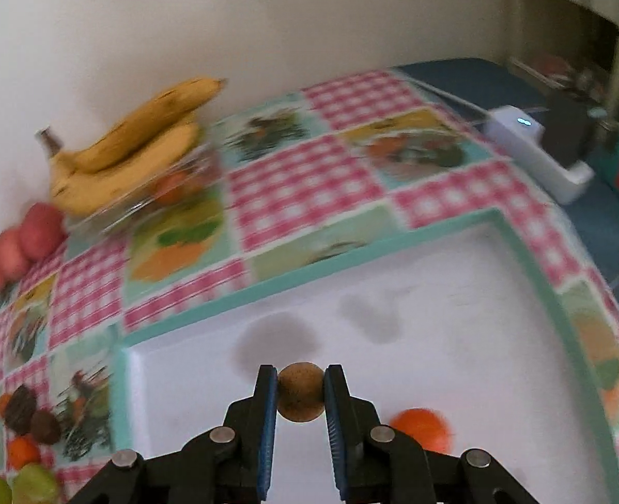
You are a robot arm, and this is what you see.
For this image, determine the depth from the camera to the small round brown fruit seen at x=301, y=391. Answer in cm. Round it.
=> roughly 11 centimeters
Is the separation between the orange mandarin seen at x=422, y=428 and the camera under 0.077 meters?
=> no
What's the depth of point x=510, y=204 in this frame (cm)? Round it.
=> roughly 22 centimeters
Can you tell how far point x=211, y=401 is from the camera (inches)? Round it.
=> roughly 7 inches
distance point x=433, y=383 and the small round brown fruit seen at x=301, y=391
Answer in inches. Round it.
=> roughly 4 inches
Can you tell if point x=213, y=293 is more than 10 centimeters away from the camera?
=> yes
